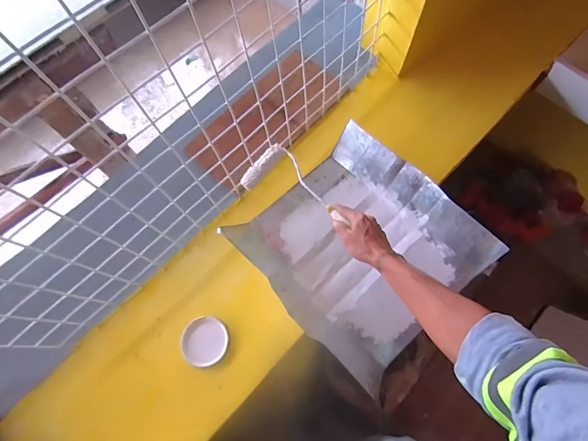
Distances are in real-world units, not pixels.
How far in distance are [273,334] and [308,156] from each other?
0.444m

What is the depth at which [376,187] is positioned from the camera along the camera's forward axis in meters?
0.767

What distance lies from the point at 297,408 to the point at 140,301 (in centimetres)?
73.8

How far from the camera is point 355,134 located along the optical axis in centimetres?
74.2

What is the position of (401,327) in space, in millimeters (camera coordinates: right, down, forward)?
(213, 212, 690)

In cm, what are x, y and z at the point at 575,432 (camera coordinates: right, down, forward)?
(20.5, 15.4, 25.0)

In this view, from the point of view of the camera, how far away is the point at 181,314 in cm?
72.6

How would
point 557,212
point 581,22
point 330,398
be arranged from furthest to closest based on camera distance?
point 557,212
point 330,398
point 581,22

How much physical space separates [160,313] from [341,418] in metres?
0.811

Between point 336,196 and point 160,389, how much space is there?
51.5 cm

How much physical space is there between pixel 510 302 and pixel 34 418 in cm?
152.5

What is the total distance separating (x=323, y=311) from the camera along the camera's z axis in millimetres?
677

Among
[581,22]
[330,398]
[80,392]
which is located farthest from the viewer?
[330,398]

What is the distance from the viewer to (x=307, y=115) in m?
0.788

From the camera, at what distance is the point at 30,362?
769mm

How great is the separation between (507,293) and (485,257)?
2.989 ft

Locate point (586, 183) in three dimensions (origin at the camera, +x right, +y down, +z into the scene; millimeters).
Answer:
(1106, -140, 1297)

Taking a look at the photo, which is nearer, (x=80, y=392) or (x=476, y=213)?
(x=80, y=392)

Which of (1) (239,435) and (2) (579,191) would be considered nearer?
(1) (239,435)

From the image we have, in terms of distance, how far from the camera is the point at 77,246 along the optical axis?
524 millimetres

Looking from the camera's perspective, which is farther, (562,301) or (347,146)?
(562,301)

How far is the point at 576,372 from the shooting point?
0.939 feet

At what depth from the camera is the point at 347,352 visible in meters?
0.624
